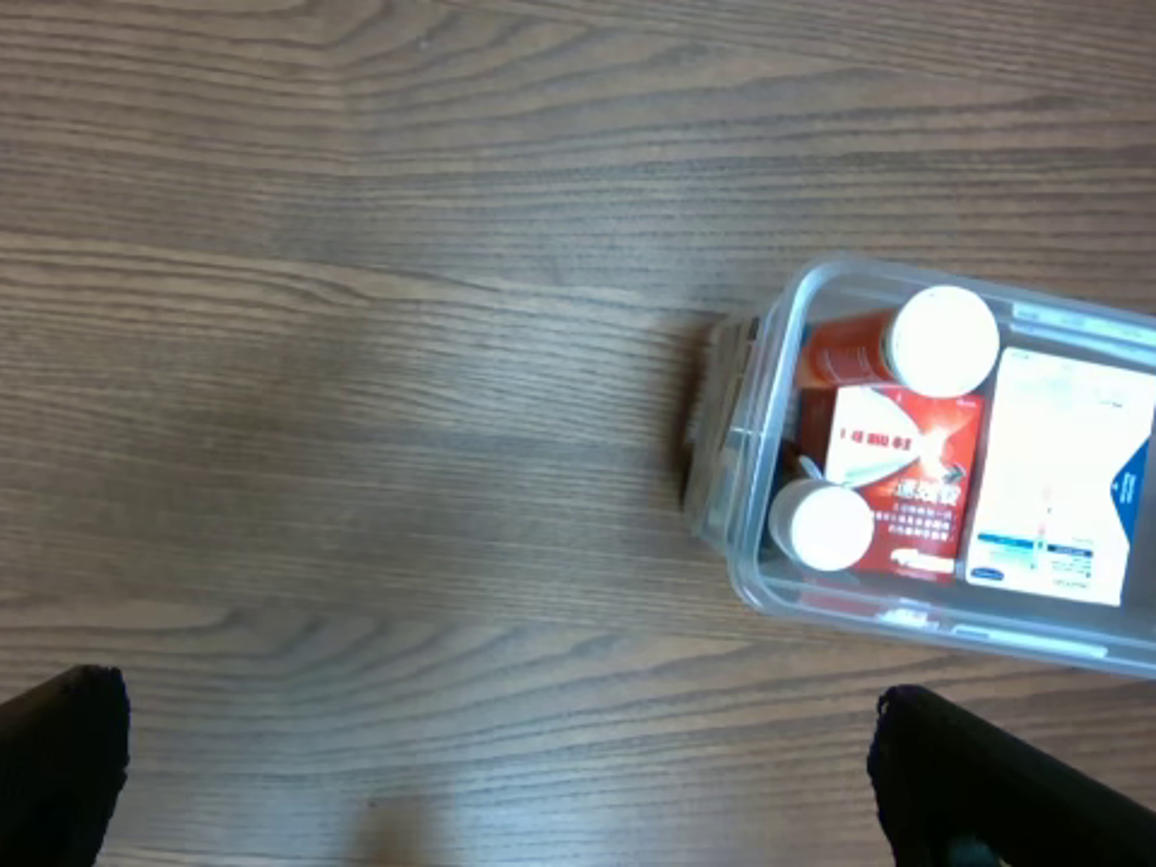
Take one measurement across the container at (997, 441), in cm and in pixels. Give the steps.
Physical size ≈ 14.0 cm
Edges: (964, 645), (1023, 289)
Size in pixels = sqrt((1023 - 964)^2 + (645 - 289)^2) = 361 px
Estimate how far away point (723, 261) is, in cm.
37.2
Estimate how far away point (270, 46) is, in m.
0.347
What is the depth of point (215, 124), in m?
0.347
